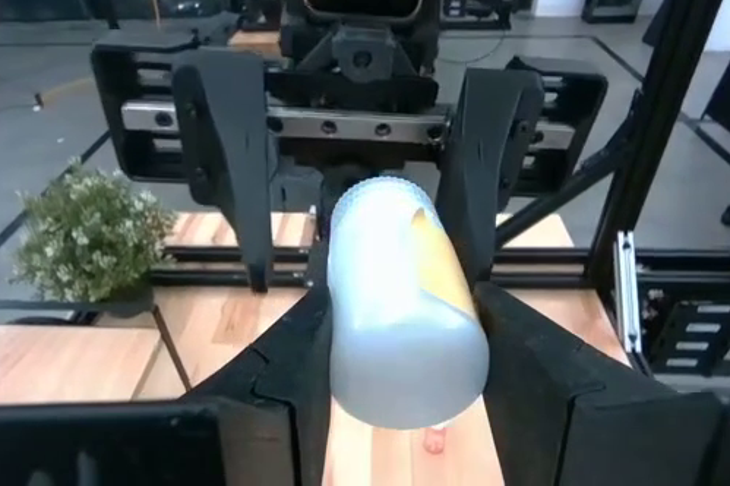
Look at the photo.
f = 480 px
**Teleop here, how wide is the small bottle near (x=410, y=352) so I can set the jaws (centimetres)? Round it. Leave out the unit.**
3

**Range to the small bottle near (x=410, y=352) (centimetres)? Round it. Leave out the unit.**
9

